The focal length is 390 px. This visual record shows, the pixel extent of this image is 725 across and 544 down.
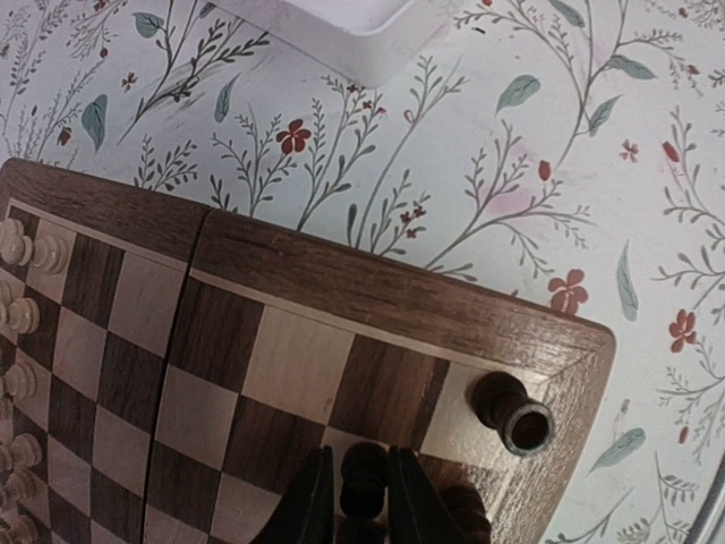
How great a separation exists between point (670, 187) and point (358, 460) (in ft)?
0.55

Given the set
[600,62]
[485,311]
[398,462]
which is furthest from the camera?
[600,62]

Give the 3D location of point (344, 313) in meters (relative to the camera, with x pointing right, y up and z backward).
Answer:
(-0.004, -0.014, -0.114)

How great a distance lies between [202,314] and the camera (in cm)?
11.8

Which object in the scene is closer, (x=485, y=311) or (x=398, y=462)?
(x=398, y=462)

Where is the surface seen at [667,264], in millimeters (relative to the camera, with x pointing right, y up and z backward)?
(130, 1, -128)

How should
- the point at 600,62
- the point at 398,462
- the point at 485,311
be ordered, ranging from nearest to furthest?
the point at 398,462 → the point at 485,311 → the point at 600,62

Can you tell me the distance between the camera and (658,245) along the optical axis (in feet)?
0.42

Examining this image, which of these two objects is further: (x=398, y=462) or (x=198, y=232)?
(x=198, y=232)

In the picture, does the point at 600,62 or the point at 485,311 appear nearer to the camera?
the point at 485,311

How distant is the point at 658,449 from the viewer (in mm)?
122

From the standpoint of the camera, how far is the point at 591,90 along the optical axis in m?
0.14

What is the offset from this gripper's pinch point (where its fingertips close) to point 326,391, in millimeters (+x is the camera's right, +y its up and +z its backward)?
(-10, 14, -19)

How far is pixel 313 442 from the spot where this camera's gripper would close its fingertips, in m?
0.02

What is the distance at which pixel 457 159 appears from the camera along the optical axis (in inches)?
5.49

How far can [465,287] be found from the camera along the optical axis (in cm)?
11.2

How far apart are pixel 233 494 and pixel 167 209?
102mm

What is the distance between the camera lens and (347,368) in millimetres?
113

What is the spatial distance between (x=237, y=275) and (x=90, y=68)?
0.17 meters

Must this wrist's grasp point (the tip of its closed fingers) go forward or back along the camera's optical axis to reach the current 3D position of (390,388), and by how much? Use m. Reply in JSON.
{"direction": "forward", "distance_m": 0.018}

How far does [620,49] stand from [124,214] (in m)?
0.23

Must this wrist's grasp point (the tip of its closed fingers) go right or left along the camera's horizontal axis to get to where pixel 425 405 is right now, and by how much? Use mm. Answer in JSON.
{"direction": "right", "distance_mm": 19}

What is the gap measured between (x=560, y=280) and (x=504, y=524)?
90 millimetres

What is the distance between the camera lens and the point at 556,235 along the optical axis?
0.439ft

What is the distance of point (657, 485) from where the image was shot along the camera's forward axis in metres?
0.12

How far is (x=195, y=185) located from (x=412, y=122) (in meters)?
0.09

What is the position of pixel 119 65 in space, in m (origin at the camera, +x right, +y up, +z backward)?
(-0.129, 0.108, -0.160)
